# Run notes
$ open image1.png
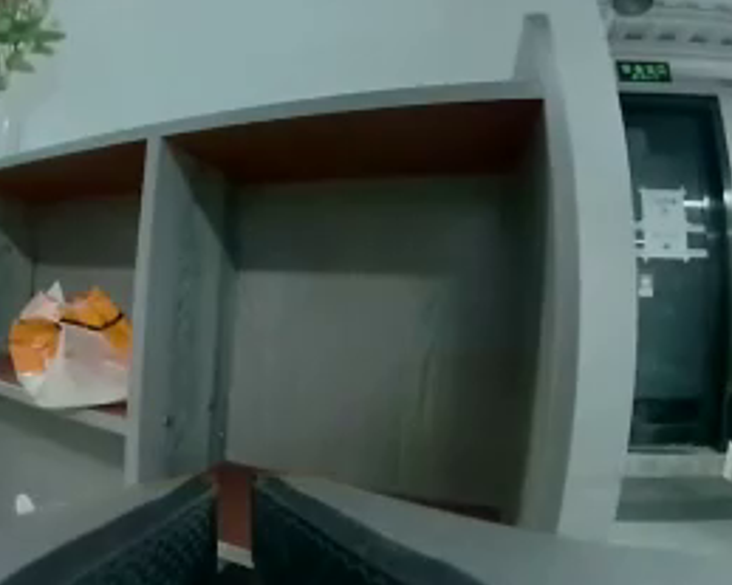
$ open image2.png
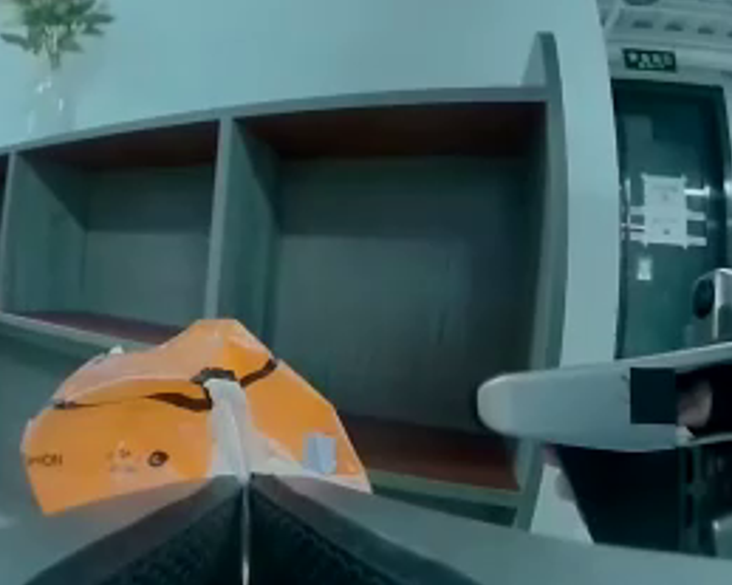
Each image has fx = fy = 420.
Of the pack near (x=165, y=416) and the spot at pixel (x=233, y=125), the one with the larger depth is the spot at pixel (x=233, y=125).
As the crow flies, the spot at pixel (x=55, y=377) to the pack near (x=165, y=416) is 57.0 cm.
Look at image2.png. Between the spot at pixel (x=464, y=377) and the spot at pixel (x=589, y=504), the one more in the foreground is the spot at pixel (x=589, y=504).
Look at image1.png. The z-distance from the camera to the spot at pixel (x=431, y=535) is 7.3 cm.
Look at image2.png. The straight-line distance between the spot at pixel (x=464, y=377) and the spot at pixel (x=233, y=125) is 31.8 cm.
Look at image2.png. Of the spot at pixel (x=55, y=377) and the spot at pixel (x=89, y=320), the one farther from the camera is the spot at pixel (x=55, y=377).
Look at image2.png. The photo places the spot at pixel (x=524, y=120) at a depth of 32.1 cm.
